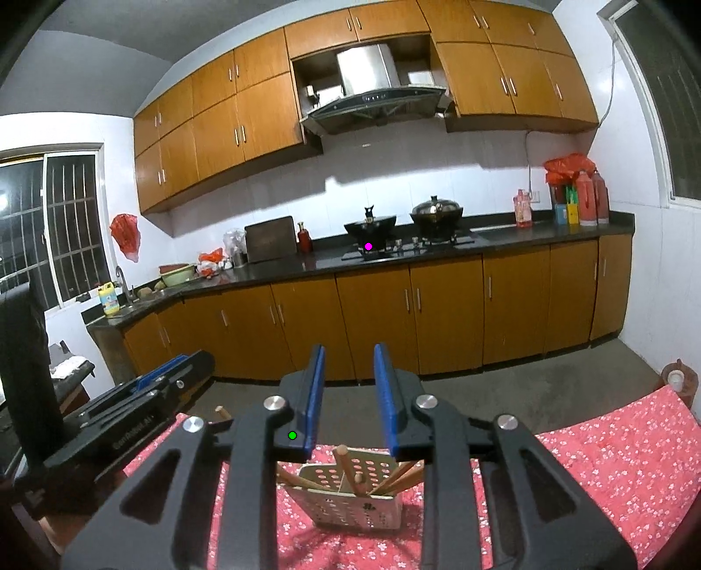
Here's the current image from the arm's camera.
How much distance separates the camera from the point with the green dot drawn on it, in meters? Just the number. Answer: 0.07
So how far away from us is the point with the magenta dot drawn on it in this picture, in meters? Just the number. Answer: 1.52
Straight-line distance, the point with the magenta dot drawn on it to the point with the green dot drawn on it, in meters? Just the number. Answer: 1.49
